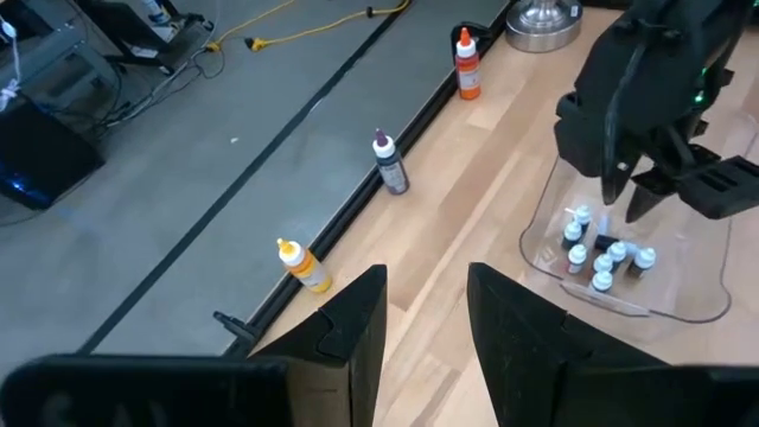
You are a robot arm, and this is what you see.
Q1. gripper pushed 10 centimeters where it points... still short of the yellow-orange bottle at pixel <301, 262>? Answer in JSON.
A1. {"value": true}

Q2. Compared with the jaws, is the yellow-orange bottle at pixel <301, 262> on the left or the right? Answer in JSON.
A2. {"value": "left"}

